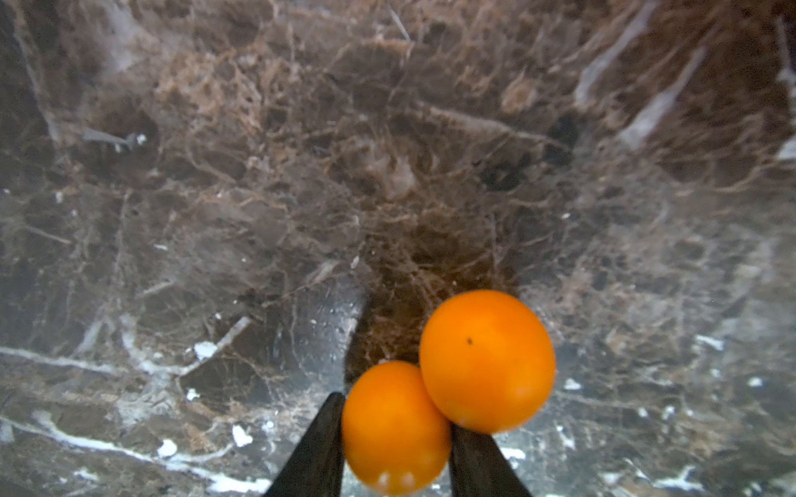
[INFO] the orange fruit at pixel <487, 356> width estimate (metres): 0.03
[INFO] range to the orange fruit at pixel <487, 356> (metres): 0.06
